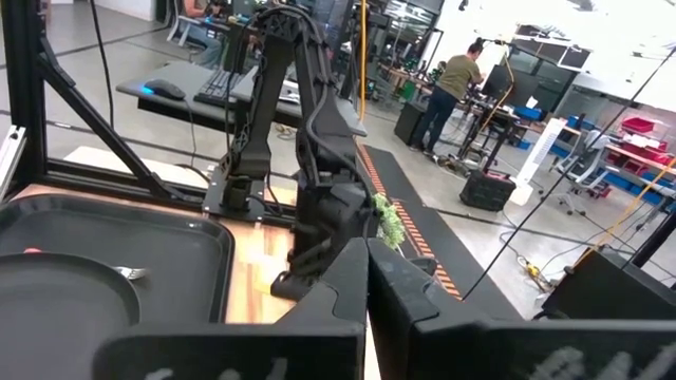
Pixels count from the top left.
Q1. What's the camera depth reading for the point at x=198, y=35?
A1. 13.0 feet

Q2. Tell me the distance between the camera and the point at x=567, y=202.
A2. 13.4 feet

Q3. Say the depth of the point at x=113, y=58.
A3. 11.1 feet

